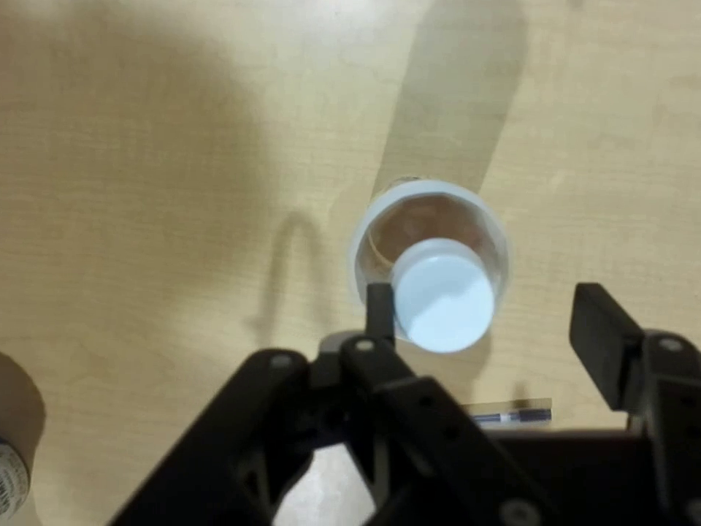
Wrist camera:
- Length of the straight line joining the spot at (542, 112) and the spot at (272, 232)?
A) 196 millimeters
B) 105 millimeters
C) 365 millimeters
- A) 196 millimeters
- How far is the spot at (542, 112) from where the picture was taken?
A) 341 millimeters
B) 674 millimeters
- A) 341 millimeters
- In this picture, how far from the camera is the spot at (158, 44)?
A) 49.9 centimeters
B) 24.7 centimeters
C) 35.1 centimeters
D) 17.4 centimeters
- C) 35.1 centimeters
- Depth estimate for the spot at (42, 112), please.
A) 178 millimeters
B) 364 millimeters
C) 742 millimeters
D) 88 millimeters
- B) 364 millimeters
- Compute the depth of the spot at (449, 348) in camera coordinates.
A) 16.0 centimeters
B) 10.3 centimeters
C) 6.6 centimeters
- A) 16.0 centimeters
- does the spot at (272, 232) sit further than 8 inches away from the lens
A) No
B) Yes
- B) Yes
